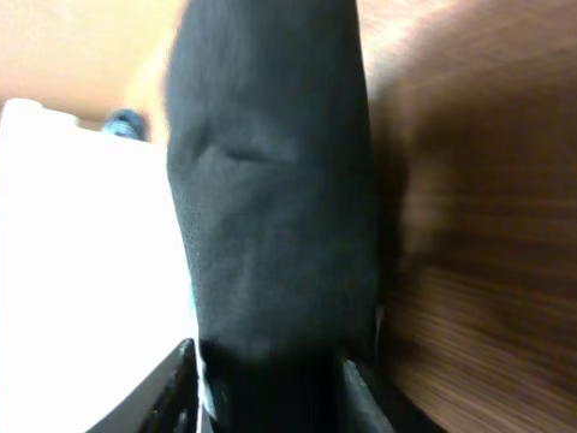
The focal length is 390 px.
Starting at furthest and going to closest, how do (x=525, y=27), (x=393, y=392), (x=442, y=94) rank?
1. (x=442, y=94)
2. (x=525, y=27)
3. (x=393, y=392)

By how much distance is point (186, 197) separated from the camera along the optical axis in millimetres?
99

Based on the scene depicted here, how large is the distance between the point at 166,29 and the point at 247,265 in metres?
0.481

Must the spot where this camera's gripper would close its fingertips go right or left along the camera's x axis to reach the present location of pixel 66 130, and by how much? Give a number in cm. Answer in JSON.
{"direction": "left", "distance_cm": 11.2}

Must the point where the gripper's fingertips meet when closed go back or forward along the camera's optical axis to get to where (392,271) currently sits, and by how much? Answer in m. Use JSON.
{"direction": "forward", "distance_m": 0.063}

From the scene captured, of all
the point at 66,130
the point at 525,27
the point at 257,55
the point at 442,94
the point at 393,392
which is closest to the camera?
the point at 393,392

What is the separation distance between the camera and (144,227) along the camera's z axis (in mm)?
213

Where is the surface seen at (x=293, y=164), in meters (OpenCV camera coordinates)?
(0.001, -0.013, 0.095)

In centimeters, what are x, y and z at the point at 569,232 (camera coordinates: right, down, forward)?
(7.5, 0.4, 10.6)

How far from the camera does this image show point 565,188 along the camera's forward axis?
4.22 inches

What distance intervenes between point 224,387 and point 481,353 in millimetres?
83

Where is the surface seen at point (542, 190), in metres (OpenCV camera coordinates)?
(0.072, -0.007, 0.112)

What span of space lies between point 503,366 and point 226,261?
0.090m

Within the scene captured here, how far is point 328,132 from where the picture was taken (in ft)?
0.319

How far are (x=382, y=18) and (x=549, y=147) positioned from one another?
0.092 m

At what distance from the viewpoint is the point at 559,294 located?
0.353 ft

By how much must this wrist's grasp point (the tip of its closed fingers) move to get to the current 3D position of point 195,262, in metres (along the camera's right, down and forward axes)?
(-0.020, -0.023, 0.004)

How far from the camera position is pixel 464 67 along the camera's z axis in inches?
5.27

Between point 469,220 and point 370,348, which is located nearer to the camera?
point 370,348

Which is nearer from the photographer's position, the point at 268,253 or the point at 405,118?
the point at 268,253

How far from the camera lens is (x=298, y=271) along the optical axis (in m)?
0.094

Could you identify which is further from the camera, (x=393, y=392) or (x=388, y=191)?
(x=388, y=191)

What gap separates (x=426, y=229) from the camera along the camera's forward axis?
0.475ft

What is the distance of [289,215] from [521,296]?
0.075m

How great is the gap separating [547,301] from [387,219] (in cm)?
6.4

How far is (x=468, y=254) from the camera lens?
0.130 m

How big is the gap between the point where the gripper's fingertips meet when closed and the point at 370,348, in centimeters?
2.6
